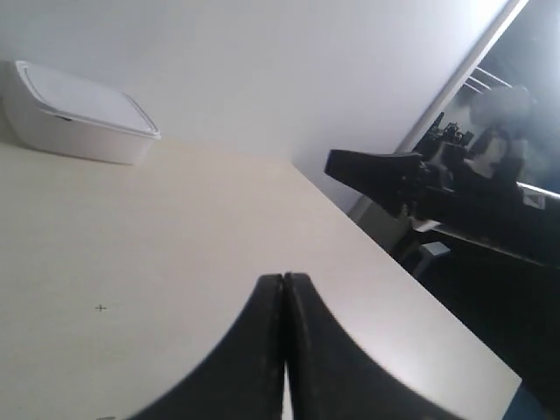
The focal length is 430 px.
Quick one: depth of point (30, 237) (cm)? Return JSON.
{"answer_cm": 41.5}

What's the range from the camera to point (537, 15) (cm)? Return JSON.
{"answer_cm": 241.0}

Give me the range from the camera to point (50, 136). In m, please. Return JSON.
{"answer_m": 0.546}

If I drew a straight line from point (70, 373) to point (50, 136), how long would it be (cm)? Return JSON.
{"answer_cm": 32.8}

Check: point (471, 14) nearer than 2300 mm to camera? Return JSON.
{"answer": true}

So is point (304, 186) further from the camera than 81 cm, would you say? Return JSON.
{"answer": true}

